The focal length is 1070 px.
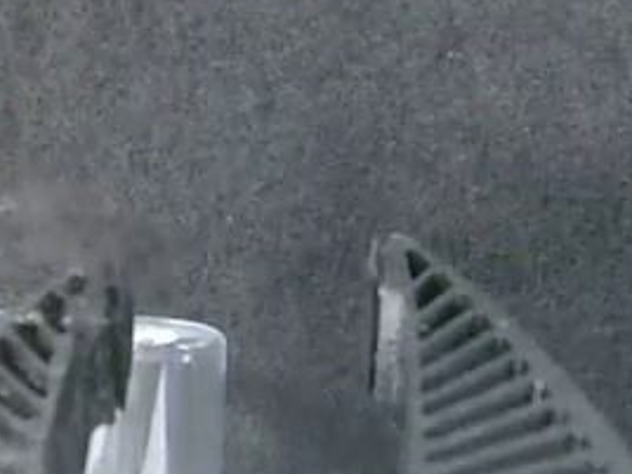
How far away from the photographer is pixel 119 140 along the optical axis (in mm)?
170

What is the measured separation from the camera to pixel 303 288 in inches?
6.56

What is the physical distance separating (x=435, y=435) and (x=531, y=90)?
0.079m

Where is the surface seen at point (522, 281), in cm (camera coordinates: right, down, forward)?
(3.1, 0.7, 16.7)

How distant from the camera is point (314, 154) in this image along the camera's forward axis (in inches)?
6.67

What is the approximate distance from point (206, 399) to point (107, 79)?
0.176 feet

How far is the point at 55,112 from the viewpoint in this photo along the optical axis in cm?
17.0

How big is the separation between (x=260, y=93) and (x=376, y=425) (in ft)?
0.179

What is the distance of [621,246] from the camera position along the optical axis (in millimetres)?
168

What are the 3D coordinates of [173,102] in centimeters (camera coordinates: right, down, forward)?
(-2.3, -2.2, 17.1)

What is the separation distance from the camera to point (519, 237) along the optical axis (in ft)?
0.550

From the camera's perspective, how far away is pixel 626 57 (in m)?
0.172

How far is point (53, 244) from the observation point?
167 mm

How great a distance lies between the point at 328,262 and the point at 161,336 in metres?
0.028

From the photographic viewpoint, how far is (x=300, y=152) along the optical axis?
0.556ft

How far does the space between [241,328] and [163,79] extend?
0.139 ft

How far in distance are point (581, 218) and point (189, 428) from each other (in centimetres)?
6.8

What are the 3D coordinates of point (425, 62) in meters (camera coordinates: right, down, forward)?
(0.018, -0.028, 0.172)
